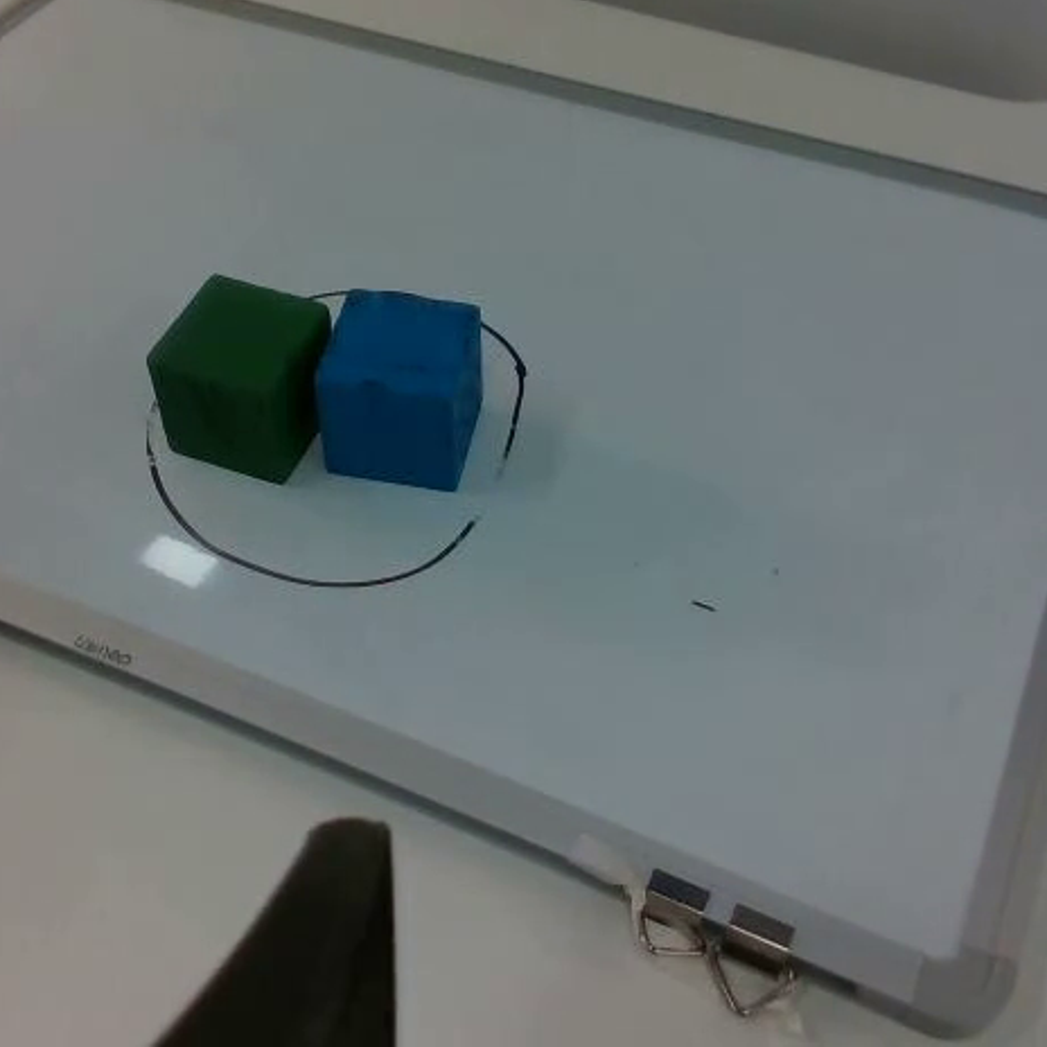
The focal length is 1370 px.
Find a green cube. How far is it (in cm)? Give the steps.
Pixel: (235, 364)
Opposite edges: (214, 464), (261, 287)
Size in the image = sqrt((261 - 214)^2 + (464 - 287)^2) = 183 px
True size ≈ 6.7 cm
Depth = focal length * true size / size in the image = 1370 * 6.7 / 183 = 50.2 cm
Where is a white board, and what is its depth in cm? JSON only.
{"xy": [817, 375], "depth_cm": 54.5}
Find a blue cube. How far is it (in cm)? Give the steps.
Pixel: (400, 371)
Opposite edges: (384, 479), (413, 296)
Size in the image = sqrt((413 - 384)^2 + (479 - 296)^2) = 185 px
True size ≈ 6.7 cm
Depth = focal length * true size / size in the image = 1370 * 6.7 / 185 = 49.6 cm
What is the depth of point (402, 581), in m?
0.481
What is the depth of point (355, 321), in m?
0.490
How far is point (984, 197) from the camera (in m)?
0.619
